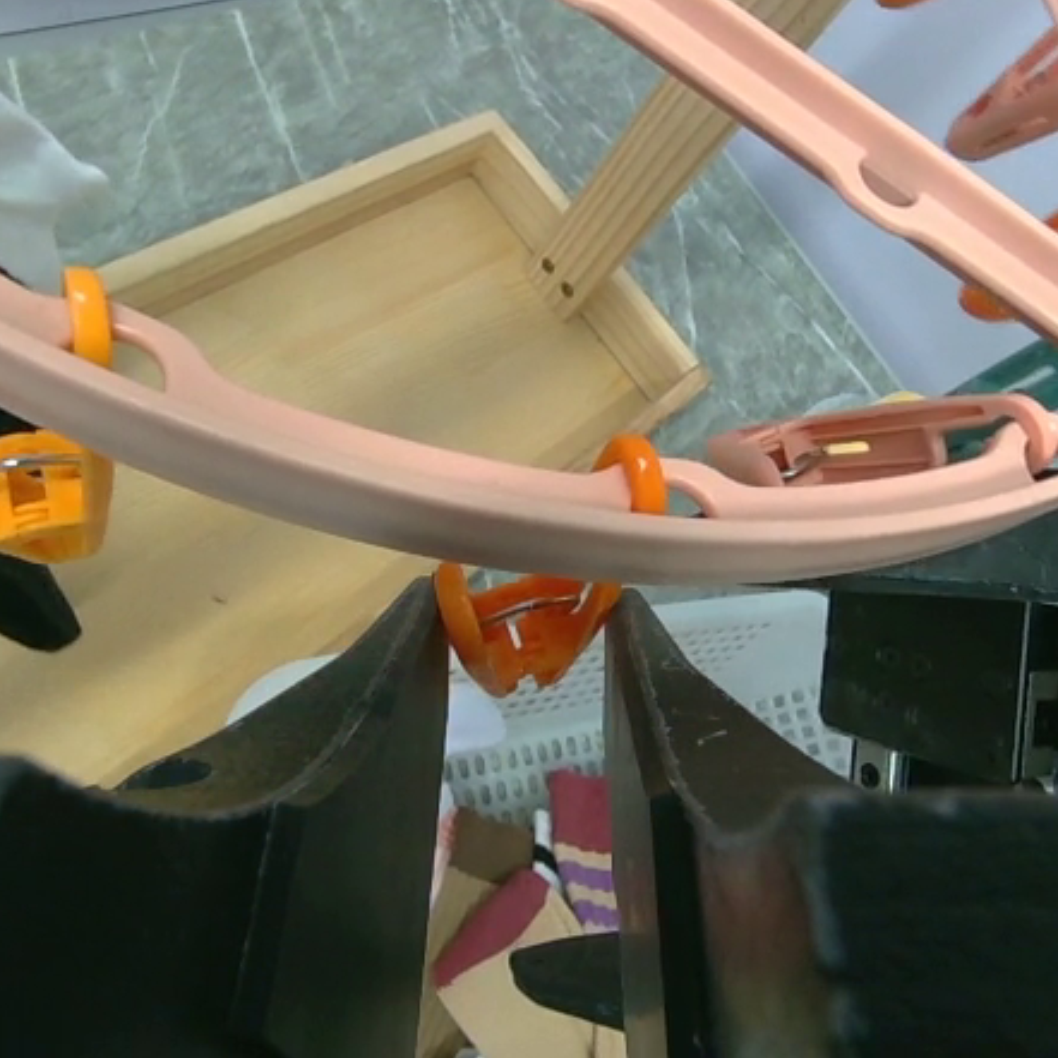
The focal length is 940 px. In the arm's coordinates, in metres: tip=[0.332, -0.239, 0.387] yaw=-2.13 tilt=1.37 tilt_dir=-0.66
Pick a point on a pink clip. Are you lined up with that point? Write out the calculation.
Pink clip: pixel (886, 440)
Spot straight below the gripper: (533, 604)
Error right in the picture ~ 0.041 m
Error up in the picture ~ 0.021 m
Picture right, in the arm's axes = (cos(yaw), sin(yaw)) = (cos(-2.13), sin(-2.13)) = (-0.531, -0.848)
Picture up, in the arm's axes = (-sin(yaw), cos(yaw)) = (0.848, -0.531)
Move = error right * picture right + error up * picture up = 0.041 * (-0.531, -0.848) + 0.021 * (0.848, -0.531) = (-0.004, -0.046) m
Target = tip + move = (0.332, -0.239) + (-0.004, -0.046) = (0.328, -0.285) m
Distance to move = sqrt((-0.004)**2 + (-0.046)**2) = 0.046 m
Lined up (within 0.02 m)? 0.046 >= 0.02, so no
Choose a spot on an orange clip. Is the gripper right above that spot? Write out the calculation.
Orange clip: pixel (533, 624)
Spot straight below the gripper: (533, 604)
Error right in the picture ~ -0.006 m
Error up in the picture ~ -0.008 m
Picture right, in the arm's axes = (cos(yaw), sin(yaw)) = (cos(-2.13), sin(-2.13)) = (-0.531, -0.848)
Picture up, in the arm's axes = (-sin(yaw), cos(yaw)) = (0.848, -0.531)
Move = error right * picture right + error up * picture up = -0.006 * (-0.531, -0.848) + (-0.008) * (0.848, -0.531) = (-0.004, 0.009) m
Target = tip + move = (0.332, -0.239) + (-0.004, 0.009) = (0.328, -0.230) m
Distance to move = sqrt((-0.004)**2 + 0.009**2) = 0.010 m
Lined up (within 0.02 m)? 0.010 < 0.02, so yes
